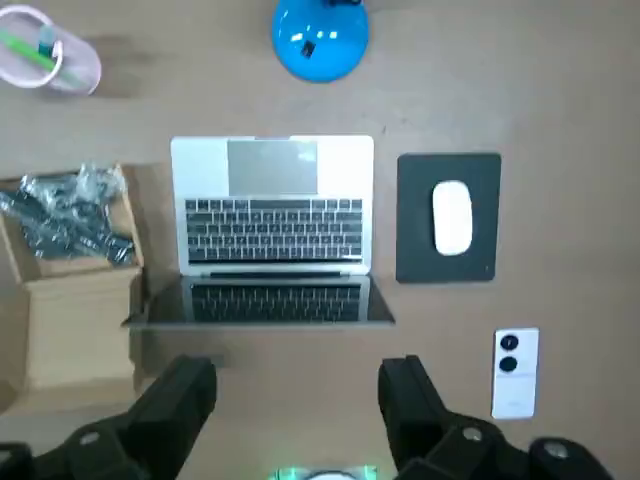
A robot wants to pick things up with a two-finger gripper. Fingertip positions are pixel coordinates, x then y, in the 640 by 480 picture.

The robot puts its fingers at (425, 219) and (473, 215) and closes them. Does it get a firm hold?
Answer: Yes

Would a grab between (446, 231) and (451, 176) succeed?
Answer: No

